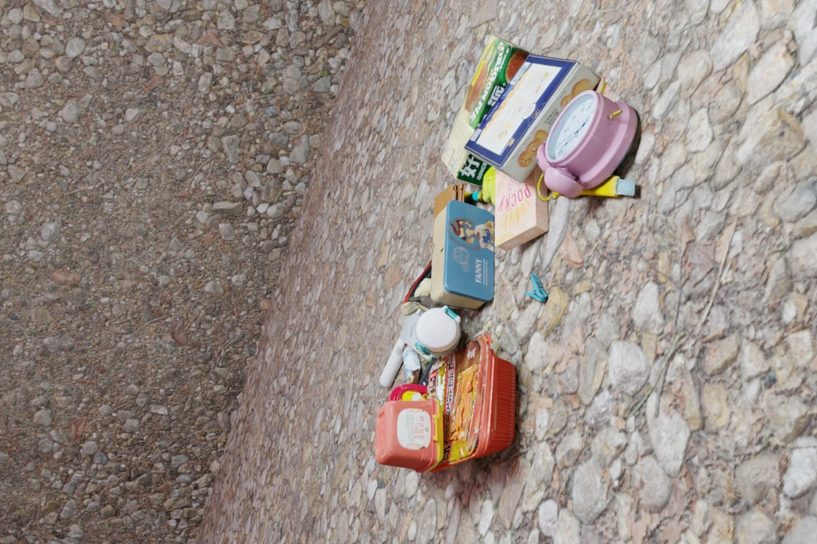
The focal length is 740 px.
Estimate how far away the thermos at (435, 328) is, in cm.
109.5
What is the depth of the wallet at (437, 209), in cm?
129.1
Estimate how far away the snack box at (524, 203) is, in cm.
108.0
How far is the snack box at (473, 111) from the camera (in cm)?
126.8
